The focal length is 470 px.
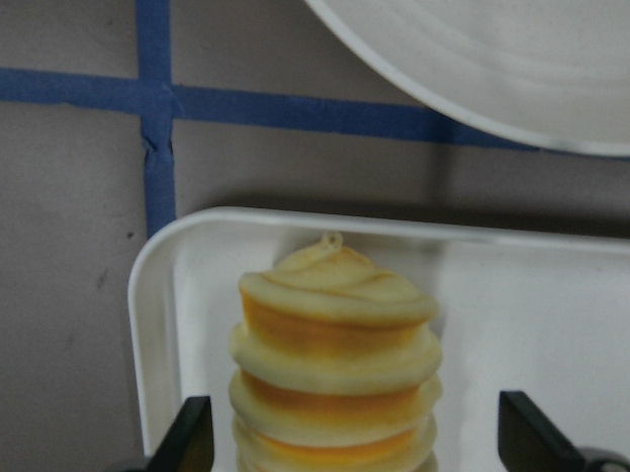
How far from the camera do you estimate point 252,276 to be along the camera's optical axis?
0.445ft

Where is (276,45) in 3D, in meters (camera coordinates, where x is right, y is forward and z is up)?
(-0.011, 0.134, 0.054)

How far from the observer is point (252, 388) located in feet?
0.430

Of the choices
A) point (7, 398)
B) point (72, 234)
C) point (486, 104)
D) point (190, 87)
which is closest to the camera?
point (486, 104)

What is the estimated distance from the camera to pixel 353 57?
0.134m

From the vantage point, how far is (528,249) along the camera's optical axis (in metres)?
0.147

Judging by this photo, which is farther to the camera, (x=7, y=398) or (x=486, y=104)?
(x=7, y=398)

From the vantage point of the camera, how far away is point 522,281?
15.2cm

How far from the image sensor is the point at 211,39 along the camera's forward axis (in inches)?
5.32

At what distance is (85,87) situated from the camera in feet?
0.469

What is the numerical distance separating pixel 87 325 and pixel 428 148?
0.137 meters

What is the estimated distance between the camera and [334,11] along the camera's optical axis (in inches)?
4.06

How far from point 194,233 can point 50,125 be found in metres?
0.056

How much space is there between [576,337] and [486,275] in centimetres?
3.9

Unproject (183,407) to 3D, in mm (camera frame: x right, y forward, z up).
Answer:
(-38, 137, -50)

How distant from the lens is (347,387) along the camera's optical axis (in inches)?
4.77

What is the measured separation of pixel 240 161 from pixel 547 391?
0.438 feet

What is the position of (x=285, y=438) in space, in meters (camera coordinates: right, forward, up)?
(-0.008, 0.126, -0.054)

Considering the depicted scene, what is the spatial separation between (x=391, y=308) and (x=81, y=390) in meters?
0.136

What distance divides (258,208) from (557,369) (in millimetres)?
117

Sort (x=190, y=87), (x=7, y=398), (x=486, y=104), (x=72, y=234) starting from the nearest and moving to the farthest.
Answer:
(x=486, y=104) → (x=190, y=87) → (x=72, y=234) → (x=7, y=398)

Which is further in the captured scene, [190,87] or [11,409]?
[11,409]
